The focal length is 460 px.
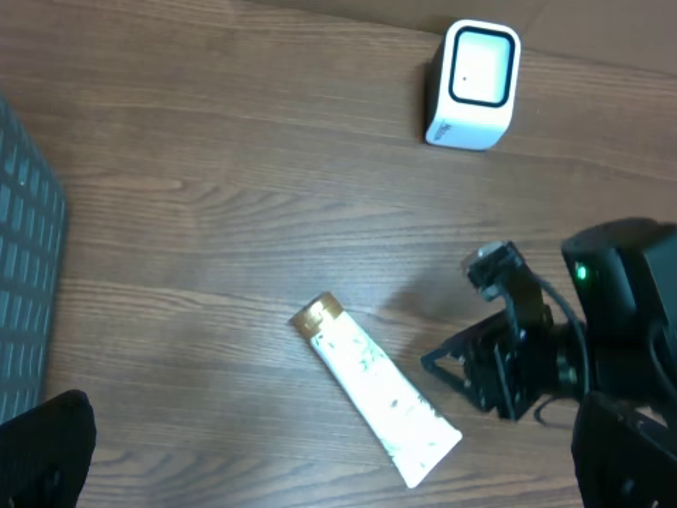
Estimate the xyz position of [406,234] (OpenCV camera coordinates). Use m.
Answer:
(0.080, -0.022, 0.540)

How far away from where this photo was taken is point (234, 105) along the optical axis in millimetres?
544

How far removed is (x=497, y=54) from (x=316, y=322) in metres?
0.359

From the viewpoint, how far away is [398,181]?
0.554 meters

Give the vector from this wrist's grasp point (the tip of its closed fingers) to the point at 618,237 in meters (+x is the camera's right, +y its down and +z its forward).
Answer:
(0.181, -0.044, 0.198)

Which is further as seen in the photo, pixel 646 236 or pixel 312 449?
pixel 312 449

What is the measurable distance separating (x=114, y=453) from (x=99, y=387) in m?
0.066

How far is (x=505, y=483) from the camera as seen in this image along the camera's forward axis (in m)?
0.493

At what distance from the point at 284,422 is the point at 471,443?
205 mm

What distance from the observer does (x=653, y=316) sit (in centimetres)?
28.1

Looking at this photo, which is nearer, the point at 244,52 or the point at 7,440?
the point at 7,440

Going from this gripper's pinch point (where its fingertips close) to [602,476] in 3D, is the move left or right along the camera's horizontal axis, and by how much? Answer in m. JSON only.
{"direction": "right", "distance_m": 0.049}

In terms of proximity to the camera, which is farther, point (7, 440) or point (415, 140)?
point (415, 140)

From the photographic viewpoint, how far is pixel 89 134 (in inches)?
19.99

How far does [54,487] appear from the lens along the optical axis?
83mm

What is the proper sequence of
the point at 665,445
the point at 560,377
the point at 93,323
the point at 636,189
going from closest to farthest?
1. the point at 665,445
2. the point at 560,377
3. the point at 93,323
4. the point at 636,189

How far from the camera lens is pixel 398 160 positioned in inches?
22.06

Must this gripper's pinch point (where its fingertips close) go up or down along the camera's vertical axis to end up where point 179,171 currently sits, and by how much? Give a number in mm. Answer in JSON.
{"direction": "up", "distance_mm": 128}

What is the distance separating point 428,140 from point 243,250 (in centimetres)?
26.1

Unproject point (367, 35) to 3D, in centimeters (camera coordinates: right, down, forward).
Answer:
(3.7, -28.3, 59.4)

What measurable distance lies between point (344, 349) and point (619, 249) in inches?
10.29

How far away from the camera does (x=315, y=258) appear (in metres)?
0.516

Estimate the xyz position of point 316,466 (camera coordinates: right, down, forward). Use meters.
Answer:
(-0.023, 0.218, 0.468)

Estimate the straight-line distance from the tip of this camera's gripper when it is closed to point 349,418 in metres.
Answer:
0.413

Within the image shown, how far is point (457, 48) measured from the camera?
0.511 metres

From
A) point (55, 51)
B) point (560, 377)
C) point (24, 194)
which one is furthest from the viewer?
point (55, 51)

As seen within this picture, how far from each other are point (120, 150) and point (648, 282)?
50.8 cm
